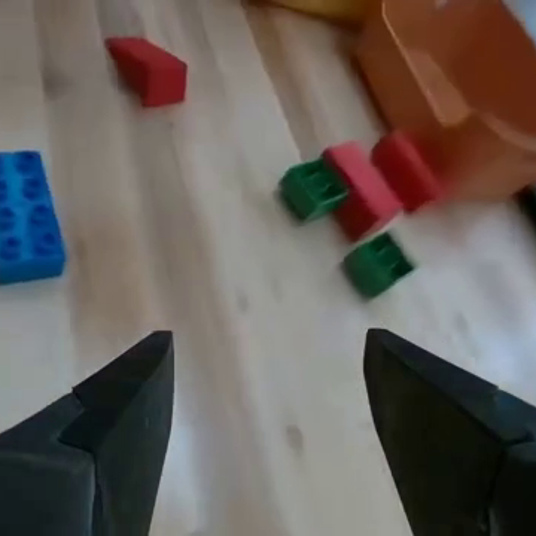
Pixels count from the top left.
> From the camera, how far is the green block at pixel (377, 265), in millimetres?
296mm
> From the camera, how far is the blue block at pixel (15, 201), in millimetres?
229mm
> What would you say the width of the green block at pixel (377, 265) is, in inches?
1.5in
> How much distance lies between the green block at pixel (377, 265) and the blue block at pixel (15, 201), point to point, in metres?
0.208m
